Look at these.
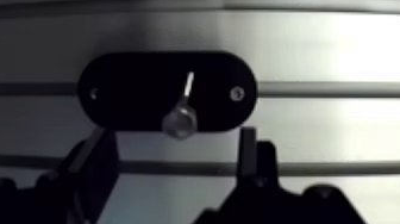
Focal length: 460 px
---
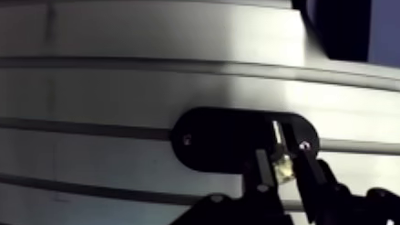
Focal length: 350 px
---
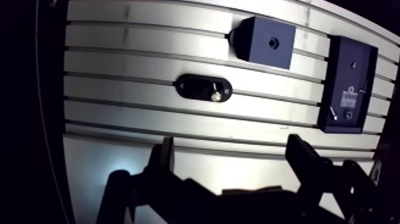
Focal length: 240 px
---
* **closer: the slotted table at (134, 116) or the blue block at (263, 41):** the blue block
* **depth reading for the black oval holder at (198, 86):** 41.9 centimetres
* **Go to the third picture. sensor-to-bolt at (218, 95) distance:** 39.3 centimetres
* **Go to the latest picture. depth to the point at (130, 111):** 43.5 centimetres
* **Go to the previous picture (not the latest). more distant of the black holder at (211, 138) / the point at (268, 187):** the black holder at (211, 138)
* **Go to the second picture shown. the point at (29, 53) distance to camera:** 25.0 centimetres
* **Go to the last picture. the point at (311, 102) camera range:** 47.1 centimetres
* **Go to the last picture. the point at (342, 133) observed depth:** 45.9 centimetres
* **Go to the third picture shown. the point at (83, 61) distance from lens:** 39.8 centimetres
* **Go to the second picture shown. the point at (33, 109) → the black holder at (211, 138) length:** 14.4 centimetres
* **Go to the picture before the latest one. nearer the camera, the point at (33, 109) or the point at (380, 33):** the point at (380, 33)
